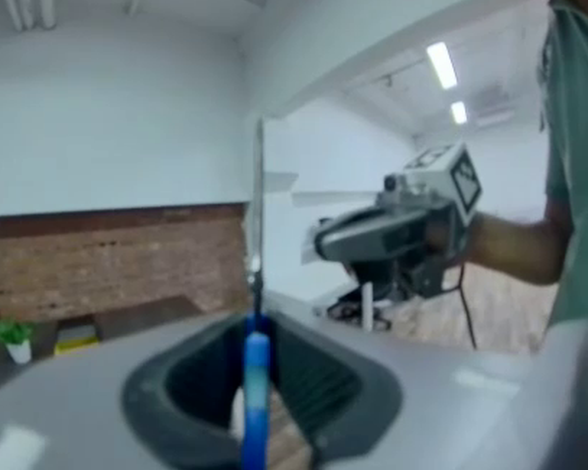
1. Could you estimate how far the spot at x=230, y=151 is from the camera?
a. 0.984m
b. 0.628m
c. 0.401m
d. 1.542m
d
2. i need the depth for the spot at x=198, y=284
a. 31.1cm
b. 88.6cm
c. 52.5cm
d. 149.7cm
d
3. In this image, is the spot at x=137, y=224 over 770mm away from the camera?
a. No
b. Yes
b
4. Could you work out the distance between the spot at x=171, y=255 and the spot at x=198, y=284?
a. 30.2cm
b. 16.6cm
a
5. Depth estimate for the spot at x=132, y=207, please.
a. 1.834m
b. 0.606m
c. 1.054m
c
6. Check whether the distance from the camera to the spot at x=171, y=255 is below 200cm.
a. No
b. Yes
b
